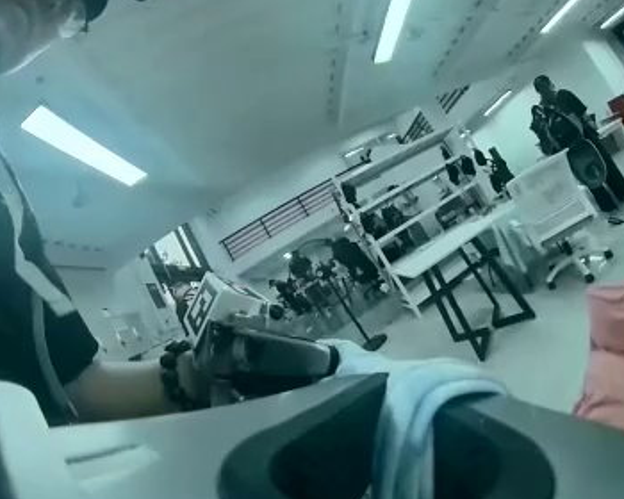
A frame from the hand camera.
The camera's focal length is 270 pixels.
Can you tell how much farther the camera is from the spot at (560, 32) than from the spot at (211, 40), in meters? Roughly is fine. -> roughly 0.9 metres
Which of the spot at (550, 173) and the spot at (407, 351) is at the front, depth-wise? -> the spot at (550, 173)
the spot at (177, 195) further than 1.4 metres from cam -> yes
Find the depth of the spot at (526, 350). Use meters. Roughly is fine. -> roughly 1.2 metres
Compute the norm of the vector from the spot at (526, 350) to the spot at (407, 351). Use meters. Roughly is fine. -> roughly 1.2 metres
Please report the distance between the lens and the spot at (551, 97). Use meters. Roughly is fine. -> roughly 1.5 metres
